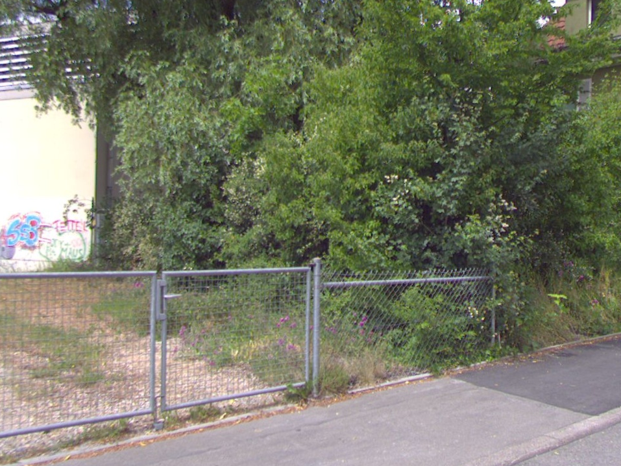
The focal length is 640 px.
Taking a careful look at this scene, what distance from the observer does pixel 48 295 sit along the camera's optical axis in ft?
46.0

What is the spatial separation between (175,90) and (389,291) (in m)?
7.91

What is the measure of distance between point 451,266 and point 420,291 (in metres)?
0.48

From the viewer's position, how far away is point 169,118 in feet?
41.8

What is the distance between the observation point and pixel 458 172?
24.8 feet

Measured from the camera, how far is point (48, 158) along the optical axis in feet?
79.4

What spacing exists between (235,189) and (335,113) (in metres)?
3.40

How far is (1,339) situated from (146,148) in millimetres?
6229

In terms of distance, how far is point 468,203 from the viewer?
7597mm

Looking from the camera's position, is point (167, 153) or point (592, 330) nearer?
point (592, 330)

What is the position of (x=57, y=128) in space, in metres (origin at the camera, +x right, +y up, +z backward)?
(-9.41, 3.76, -24.04)

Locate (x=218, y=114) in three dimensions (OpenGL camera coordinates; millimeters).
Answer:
(-1849, 2277, -12890)

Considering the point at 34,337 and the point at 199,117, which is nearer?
the point at 34,337

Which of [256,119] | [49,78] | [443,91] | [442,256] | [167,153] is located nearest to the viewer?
[442,256]

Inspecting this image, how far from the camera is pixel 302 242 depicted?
10106 millimetres

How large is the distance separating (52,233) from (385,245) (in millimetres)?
18992

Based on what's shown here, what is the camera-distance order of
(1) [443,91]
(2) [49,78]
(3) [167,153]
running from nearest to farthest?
(1) [443,91] → (3) [167,153] → (2) [49,78]

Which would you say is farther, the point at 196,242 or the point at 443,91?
the point at 196,242

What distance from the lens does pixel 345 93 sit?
8.94 meters

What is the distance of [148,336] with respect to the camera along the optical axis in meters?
8.39

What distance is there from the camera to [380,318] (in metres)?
7.49

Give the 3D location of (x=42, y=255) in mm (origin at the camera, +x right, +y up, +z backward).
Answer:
(-10036, -805, -24227)

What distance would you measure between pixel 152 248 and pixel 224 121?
149 inches
